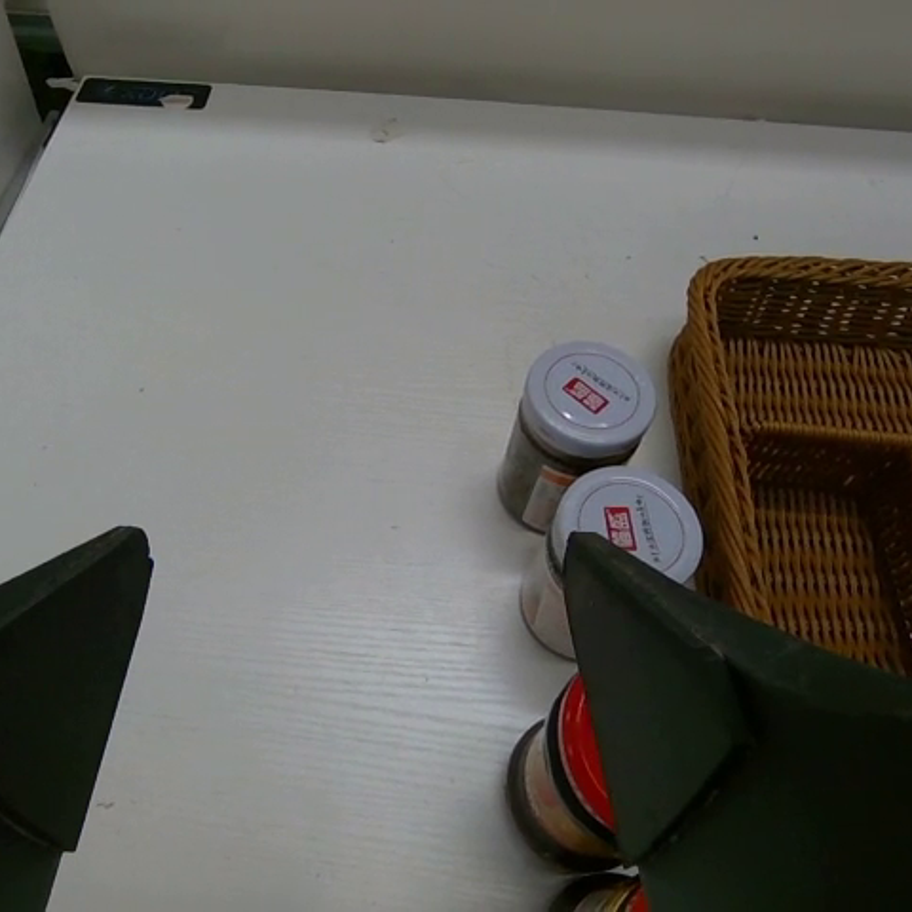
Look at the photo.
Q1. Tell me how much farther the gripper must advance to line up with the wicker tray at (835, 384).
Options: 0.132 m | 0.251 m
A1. 0.251 m

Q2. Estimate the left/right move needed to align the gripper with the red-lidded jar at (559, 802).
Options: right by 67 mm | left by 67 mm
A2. right by 67 mm

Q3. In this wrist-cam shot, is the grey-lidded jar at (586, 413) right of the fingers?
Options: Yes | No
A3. Yes

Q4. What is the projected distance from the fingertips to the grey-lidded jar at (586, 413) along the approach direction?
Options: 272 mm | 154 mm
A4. 154 mm

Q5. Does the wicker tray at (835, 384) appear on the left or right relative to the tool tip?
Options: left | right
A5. right

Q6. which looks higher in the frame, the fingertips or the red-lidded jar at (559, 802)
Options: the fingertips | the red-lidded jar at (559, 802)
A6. the fingertips

